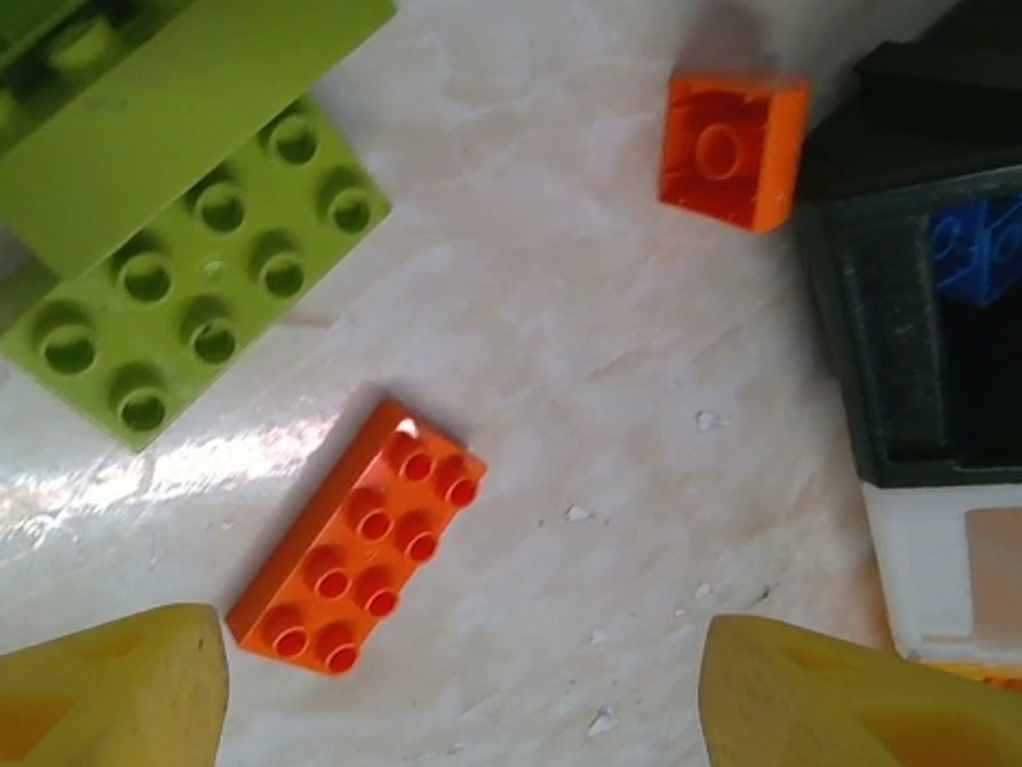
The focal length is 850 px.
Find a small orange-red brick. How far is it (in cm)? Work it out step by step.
Location: (733, 145)
Edge pixels: (721, 218), (741, 75)
Size in the image = √((741 - 721)² + (218 - 75)²) = 144 px
True size ≈ 3.3 cm
Depth = focal length · true size / size in the image = 850 · 3.3 / 144 = 19.5 cm
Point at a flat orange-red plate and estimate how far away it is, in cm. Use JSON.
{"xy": [361, 536], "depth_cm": 18.7}
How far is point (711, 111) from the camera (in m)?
0.198
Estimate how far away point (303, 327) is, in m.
0.177
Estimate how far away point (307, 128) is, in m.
0.139
